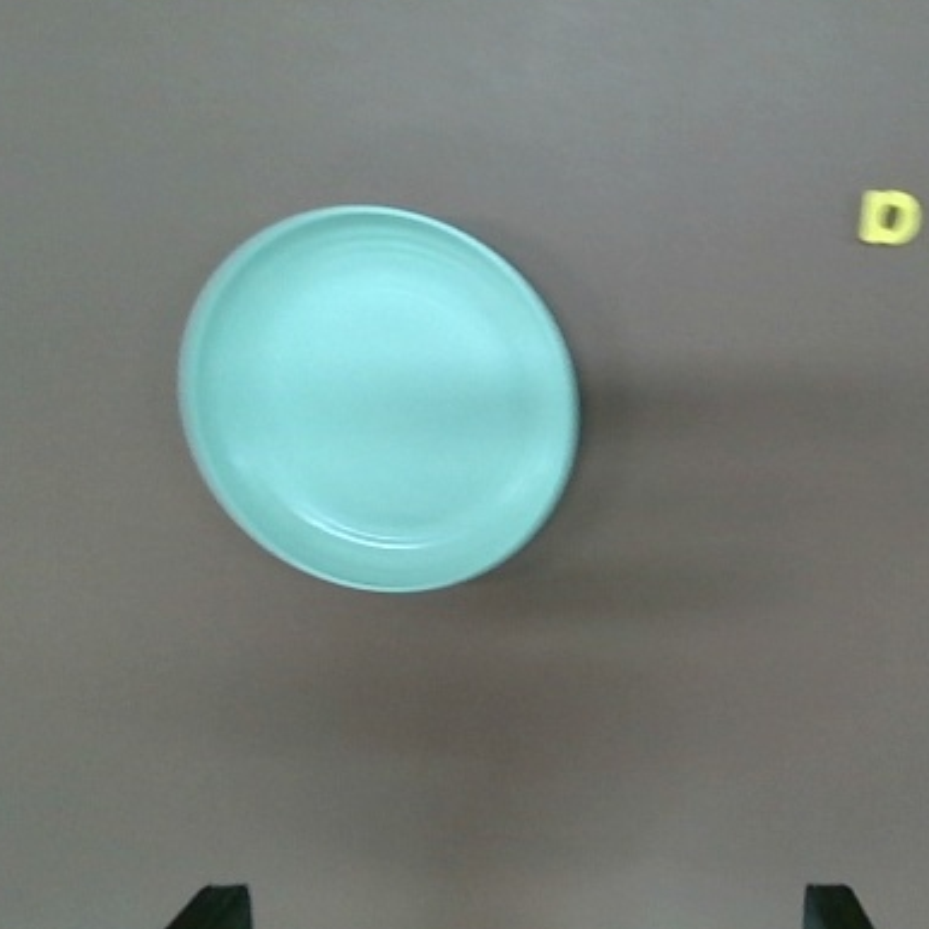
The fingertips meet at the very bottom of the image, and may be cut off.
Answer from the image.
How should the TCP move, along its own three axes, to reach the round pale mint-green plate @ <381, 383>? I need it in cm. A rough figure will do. Seen from the gripper's frame, the fingertips reach the round pale mint-green plate @ <381, 383> by moving 10 centimeters to the left, 12 centimeters up and 33 centimeters forward.
